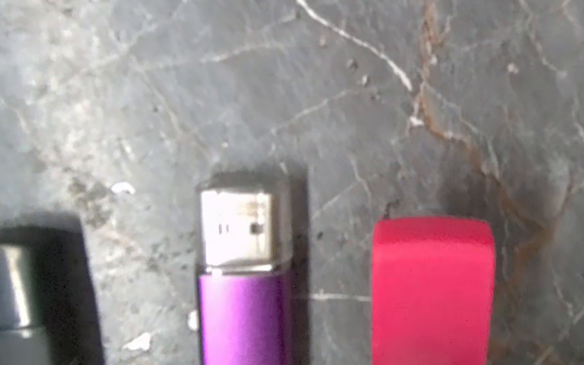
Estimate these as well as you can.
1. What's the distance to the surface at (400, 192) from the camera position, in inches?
Depth: 4.0 in.
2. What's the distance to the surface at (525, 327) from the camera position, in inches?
Depth: 4.2 in.
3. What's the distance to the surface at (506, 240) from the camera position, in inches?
Depth: 4.0 in.
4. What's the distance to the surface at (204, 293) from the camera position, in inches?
Depth: 4.1 in.
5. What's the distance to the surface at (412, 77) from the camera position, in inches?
Depth: 3.7 in.
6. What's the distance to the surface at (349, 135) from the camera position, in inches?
Depth: 3.9 in.
